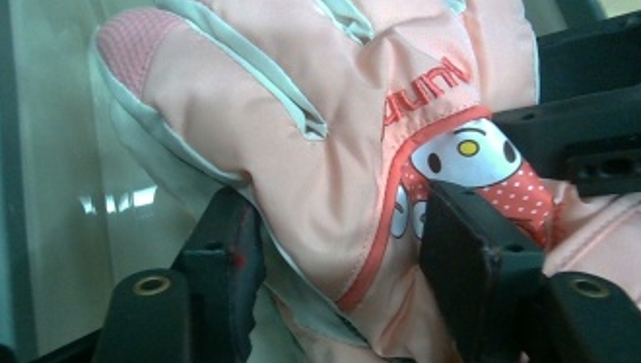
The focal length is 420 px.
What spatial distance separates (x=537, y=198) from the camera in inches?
3.76

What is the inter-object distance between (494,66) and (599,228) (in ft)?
0.152

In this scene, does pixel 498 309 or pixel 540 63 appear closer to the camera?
pixel 498 309

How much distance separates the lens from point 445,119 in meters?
0.093

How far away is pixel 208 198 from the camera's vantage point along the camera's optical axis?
100 millimetres

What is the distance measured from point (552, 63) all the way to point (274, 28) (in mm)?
93

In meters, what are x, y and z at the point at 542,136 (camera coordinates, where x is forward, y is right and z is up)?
(0.092, 0.047, 0.009)

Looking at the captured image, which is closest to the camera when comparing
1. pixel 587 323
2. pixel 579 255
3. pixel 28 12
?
pixel 587 323

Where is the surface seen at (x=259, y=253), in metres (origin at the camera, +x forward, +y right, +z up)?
(0.092, -0.014, -0.016)

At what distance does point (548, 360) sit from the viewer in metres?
0.064

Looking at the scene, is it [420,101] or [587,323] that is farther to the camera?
[420,101]

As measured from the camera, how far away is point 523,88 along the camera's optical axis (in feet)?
0.381

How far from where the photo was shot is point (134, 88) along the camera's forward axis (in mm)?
89

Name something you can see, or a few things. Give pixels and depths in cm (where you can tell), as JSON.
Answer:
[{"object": "glove", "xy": [321, 115], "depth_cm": 9.0}, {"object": "clear tray wall", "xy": [39, 164]}]

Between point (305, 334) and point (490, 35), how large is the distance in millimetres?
90

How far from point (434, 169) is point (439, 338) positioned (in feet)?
0.115

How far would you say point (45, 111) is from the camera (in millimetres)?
118

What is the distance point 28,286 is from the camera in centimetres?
8.4
